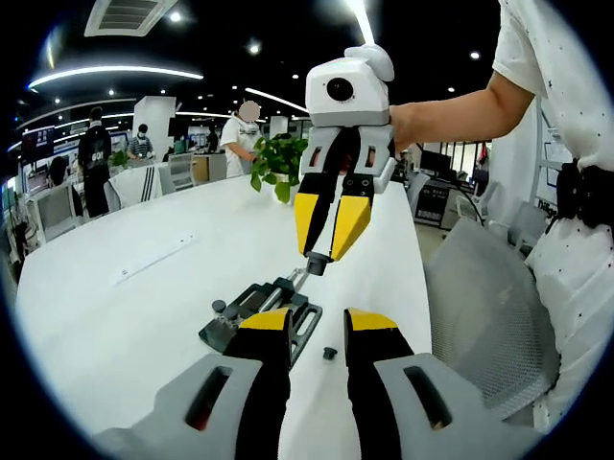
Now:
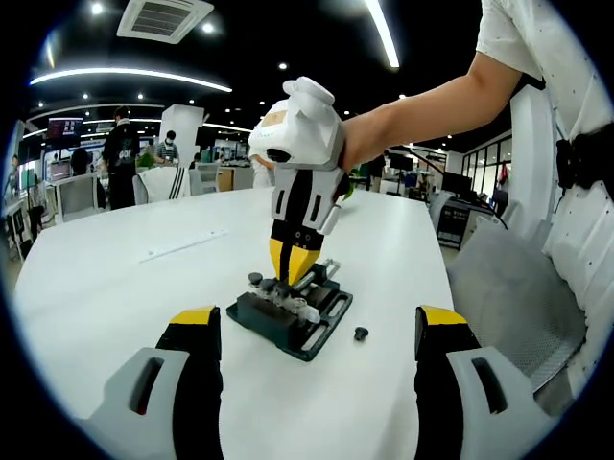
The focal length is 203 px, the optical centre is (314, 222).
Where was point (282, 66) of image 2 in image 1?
[254, 49]
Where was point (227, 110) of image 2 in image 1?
[200, 97]
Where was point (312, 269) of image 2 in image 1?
[277, 285]
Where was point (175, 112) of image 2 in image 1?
[146, 104]
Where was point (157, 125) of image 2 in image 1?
[130, 118]
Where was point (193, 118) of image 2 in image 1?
[165, 108]
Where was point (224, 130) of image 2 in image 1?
[198, 117]
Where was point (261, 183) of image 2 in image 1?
[234, 172]
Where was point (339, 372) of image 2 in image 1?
[309, 394]
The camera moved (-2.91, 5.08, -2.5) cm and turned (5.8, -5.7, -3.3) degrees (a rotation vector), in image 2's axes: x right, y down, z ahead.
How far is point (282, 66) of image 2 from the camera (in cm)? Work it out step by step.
In image 1: (254, 49)
Lens distortion: too large to triangulate
Depth ~ 310.7 cm
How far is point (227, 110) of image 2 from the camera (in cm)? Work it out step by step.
In image 1: (200, 97)
Lens distortion: too large to triangulate
Depth ~ 535.5 cm
